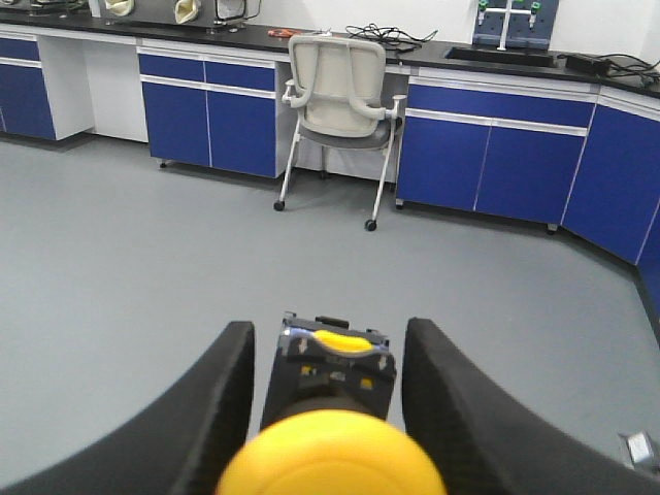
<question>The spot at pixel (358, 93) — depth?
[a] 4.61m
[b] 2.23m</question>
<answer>[b] 2.23m</answer>
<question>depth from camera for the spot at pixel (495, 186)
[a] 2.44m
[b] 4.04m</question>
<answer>[a] 2.44m</answer>
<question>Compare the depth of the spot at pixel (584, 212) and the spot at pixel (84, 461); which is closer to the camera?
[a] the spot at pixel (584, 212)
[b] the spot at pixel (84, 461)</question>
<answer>[b] the spot at pixel (84, 461)</answer>
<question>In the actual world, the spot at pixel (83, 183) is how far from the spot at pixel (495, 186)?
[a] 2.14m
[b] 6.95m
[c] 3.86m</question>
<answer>[a] 2.14m</answer>
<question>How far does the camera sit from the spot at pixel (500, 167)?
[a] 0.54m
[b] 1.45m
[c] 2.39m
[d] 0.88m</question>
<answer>[c] 2.39m</answer>
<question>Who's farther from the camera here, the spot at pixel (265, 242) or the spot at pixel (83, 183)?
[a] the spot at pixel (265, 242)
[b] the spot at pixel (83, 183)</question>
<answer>[b] the spot at pixel (83, 183)</answer>
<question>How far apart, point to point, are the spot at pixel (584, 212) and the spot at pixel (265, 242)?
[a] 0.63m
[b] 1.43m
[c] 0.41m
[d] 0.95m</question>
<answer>[b] 1.43m</answer>
